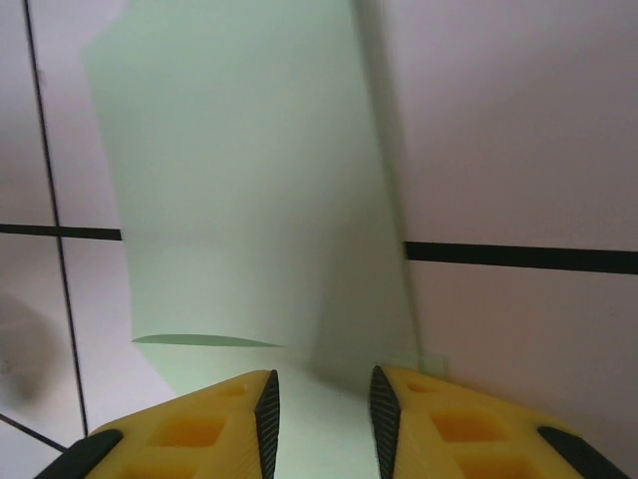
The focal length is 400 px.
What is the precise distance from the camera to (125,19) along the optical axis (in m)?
0.12

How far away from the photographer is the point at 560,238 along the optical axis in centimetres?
7.1

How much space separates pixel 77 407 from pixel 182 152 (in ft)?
0.41

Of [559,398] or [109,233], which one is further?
[109,233]

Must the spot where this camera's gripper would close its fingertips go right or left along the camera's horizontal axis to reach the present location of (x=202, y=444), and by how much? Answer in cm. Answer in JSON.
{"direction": "left", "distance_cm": 2.3}

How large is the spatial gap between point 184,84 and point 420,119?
0.220ft

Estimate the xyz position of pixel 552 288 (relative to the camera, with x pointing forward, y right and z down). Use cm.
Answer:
(7.3, 4.4, 0.8)

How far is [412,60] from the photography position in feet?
0.26

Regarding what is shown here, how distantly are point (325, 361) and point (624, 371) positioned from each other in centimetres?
6.0

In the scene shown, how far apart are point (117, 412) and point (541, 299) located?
0.501ft

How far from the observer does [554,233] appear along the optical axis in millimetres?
71

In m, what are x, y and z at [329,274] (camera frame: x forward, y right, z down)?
(0.095, 0.003, 0.008)

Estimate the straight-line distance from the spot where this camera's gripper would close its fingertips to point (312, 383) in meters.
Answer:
0.009

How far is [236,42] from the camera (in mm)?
98

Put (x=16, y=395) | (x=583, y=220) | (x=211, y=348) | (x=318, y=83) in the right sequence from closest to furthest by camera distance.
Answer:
(x=583, y=220)
(x=318, y=83)
(x=211, y=348)
(x=16, y=395)

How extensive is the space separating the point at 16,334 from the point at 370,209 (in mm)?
187

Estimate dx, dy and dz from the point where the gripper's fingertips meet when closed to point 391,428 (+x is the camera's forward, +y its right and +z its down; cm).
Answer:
(-1.3, 1.3, 0.4)

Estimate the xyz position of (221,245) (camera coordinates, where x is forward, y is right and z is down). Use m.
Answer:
(0.111, -0.027, 0.001)

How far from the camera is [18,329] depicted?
0.18 metres

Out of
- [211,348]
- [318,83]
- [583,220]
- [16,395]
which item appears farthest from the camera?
[16,395]

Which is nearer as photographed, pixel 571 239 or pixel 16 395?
pixel 571 239

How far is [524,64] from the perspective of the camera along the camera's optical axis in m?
0.07

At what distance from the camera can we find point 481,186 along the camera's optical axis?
0.249 ft

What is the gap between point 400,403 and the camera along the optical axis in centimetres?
7.3

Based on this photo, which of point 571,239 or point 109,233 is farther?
point 109,233

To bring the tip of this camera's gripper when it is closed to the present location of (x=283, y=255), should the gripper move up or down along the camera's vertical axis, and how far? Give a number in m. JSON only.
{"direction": "up", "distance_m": 0.031}

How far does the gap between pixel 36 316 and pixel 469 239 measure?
7.17 inches
